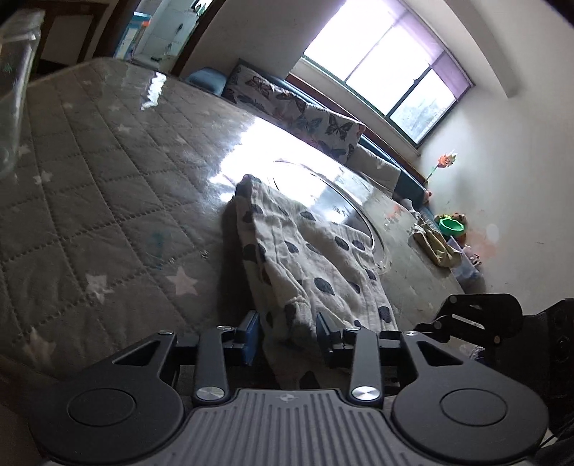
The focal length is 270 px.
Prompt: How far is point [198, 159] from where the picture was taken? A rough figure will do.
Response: 34 cm or so.

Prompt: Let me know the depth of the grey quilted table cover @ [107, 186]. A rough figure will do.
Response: I'd say 21 cm.

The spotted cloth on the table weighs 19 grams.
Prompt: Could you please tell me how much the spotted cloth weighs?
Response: The spotted cloth weighs 19 grams.

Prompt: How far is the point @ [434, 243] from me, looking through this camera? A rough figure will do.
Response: 85 cm or so.

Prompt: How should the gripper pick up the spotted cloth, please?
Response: Please pinch a raised fold of the fabric gently and lift it slowly, so that it doesn't drag the table cover along.

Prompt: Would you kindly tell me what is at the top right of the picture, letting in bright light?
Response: A window

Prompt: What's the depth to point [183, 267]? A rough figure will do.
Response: Around 21 cm.

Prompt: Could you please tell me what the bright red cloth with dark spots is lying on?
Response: The spotted cloth is actually white or pale grey rather than red, and it is lying on the table.

